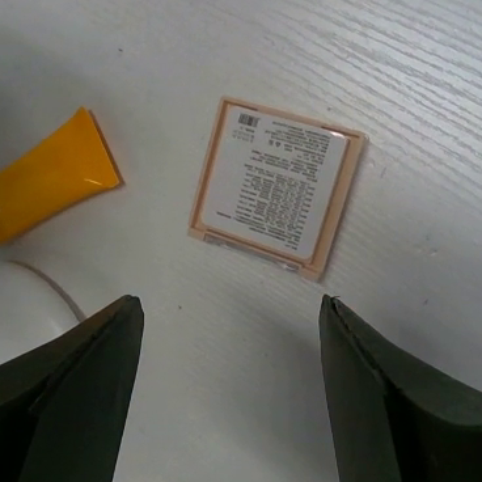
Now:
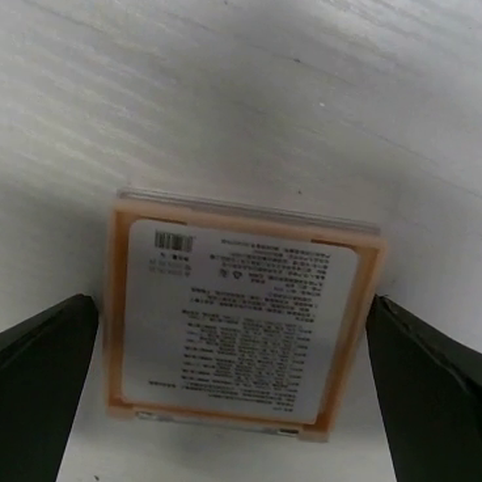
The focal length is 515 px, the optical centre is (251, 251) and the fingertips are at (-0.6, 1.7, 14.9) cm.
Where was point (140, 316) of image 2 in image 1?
[221, 165]
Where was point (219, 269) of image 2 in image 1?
[269, 139]
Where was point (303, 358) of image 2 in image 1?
[307, 208]
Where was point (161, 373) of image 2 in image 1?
[224, 207]
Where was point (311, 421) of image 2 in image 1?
[307, 259]
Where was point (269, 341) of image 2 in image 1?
[289, 192]
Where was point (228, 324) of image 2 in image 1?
[268, 176]
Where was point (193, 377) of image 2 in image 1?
[241, 212]
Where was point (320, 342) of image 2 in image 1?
[319, 199]
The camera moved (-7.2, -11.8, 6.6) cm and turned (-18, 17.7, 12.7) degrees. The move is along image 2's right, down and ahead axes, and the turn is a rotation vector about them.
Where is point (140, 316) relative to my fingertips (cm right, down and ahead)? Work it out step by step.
Same point in image 1: (221, 165)
Lens distortion: small
With the camera's turn undone = (221, 165) rotated by (18, -17.7, -12.7) degrees = (-4, -1)
Shift in y = -1 − 316 = -317 px
Pixels from centre = -1 − 251 = -252 px
Depth = (focal length × move down − pixels from centre × move ahead) / shift = (515 × (-11.8) − (-252) × 6.6) / (-317) = (-6077 − (-1663.2)) / (-317) = -4413.8 / (-317) = 13.9 cm
Right of the camera = (x − centre x) × depth / focal length = (140 − 251) × 13.9 / 515 = -3.0 cm
Down from the camera = (y − centre y) × depth / focal length = (316 − 251) × 13.9 / 515 = 1.8 cm
From the fingertips = (right, down, depth) − fingertips = (-3.0, 1.8, 13.9) − (-0.6, 1.7, 14.9) = (-2.4, 0.1, -1.0) cm
Between the fingers? maybe
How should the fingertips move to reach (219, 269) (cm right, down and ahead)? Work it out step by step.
Same point in image 1: (269, 139)
Lens distortion: small
With the camera's turn undone = (269, 139) rotated by (18, -17.7, -12.7) degrees = (46, -42)
Shift in y = -42 − 269 = -311 px
Pixels from centre = -42 − 251 = -293 px
Depth = (focal length × move down − pixels from centre × move ahead) / shift = (515 × (-11.8) − (-293) × 6.6) / (-311) = (-6077 − (-1933.8)) / (-311) = -4143.2 / (-311) = 13.3 cm
Right of the camera = (x − centre x) × depth / focal length = (219 − 251) × 13.3 / 515 = -0.8 cm
Down from the camera = (y − centre y) × depth / focal length = (269 − 251) × 13.3 / 515 = 0.5 cm
From the fingertips = (right, down, depth) − fingertips = (-0.8, 0.5, 13.3) − (-0.6, 1.7, 14.9) = (-0.2, -1.2, -1.6) cm
Between the fingers? no
